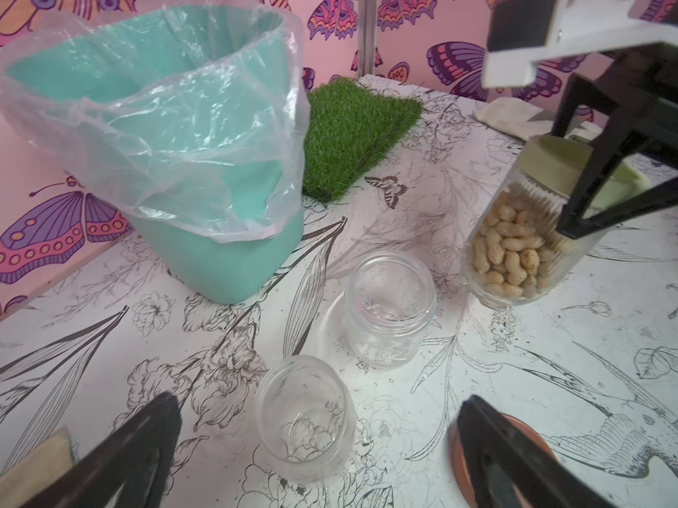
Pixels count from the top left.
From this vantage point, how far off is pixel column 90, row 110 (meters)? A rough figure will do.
0.15 m.

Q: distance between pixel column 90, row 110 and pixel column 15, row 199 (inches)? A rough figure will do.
Somewhere around 14 in.

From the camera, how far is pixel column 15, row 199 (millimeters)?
Depth: 357 mm.

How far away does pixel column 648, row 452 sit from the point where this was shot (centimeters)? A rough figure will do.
The camera is 28 cm from pixel column 648, row 452.

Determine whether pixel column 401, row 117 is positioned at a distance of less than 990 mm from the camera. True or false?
true

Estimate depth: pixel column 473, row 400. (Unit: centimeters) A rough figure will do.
About 9 cm from the camera.

